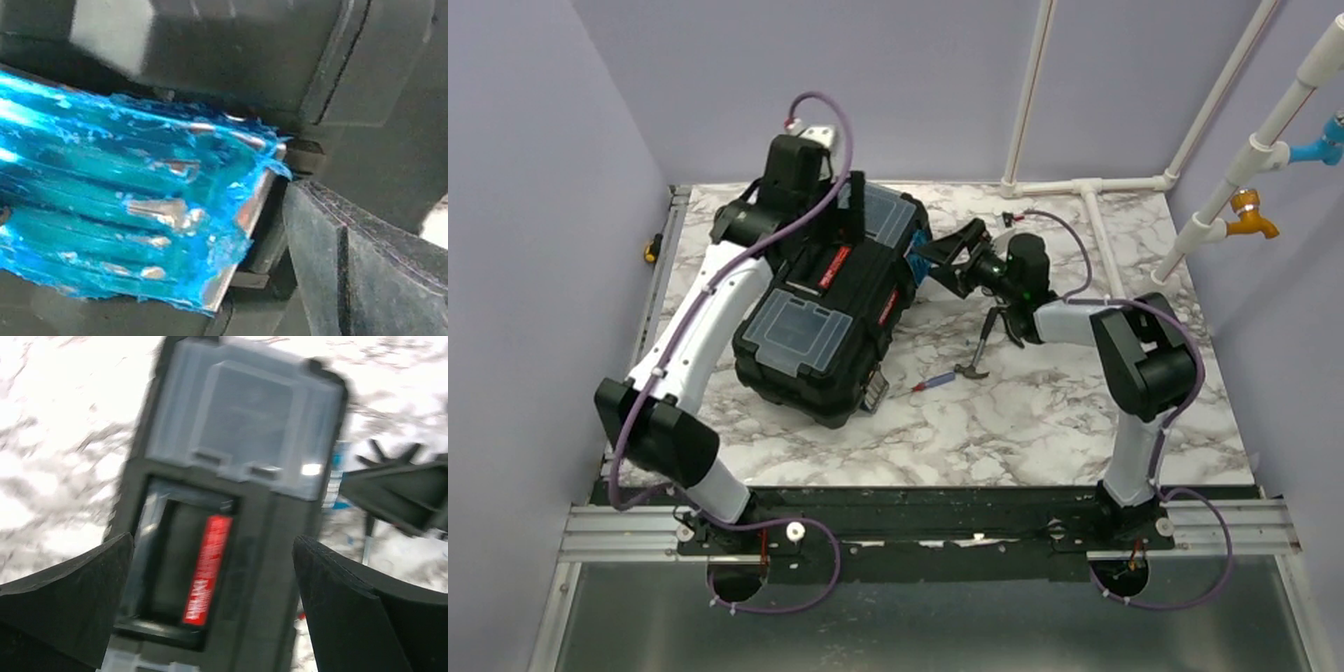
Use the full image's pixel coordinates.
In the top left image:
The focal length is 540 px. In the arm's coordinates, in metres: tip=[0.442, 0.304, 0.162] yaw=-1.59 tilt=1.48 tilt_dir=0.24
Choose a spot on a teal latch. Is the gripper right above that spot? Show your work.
Teal latch: at (120, 183)
Going straight down, the gripper lands at: (136, 195)
Offset right in the image ≈ 0.001 m
Offset up in the image ≈ 0.002 m
Image right, in the arm's axes = (cos(yaw), sin(yaw)) = (cos(-1.59), sin(-1.59)) = (-0.019, -1.000)
Image up, in the arm's axes = (-sin(yaw), cos(yaw)) = (1.000, -0.019)
Move = offset right × image right + offset up × image up = 0.001 × (-0.019, -1.000) + 0.002 × (1.000, -0.019) = (0.002, -0.001) m
Target = tip + move = (0.442, 0.304) + (0.002, -0.001) = (0.444, 0.303) m
Length of the move = √(0.002² + (-0.001)²) = 0.002 m
Lined up (within 0.02 m)? 0.002 < 0.02, so yes
